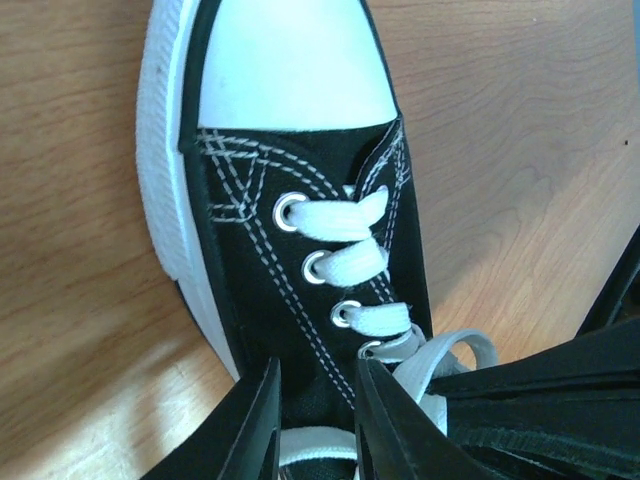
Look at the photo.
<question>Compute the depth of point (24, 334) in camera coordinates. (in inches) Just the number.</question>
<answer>3.6</answer>
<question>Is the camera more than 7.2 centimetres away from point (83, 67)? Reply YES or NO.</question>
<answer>YES</answer>
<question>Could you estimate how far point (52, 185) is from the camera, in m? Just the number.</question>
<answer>0.093</answer>
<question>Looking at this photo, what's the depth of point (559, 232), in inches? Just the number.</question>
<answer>11.9</answer>
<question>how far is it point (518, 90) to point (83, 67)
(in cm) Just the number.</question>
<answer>25.1</answer>
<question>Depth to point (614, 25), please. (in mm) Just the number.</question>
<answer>382</answer>
